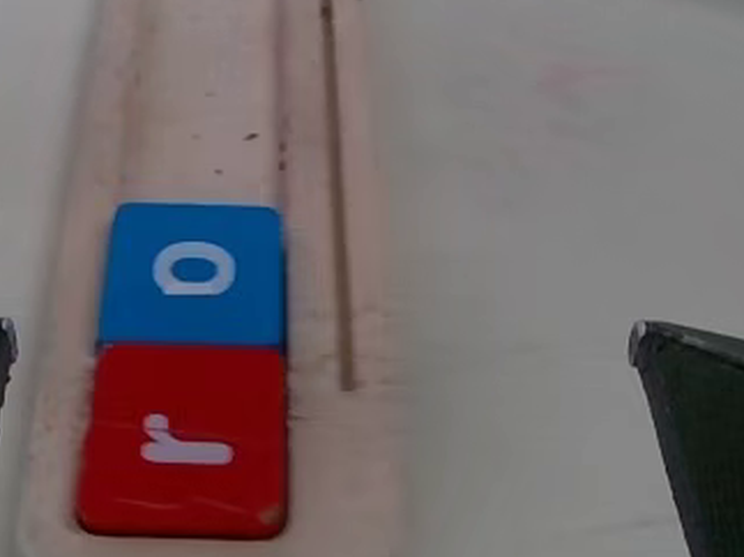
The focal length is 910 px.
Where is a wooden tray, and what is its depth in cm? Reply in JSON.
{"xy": [224, 95], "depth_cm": 18.9}
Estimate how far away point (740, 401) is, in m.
0.081
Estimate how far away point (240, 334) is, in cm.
14.9
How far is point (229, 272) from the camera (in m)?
0.157
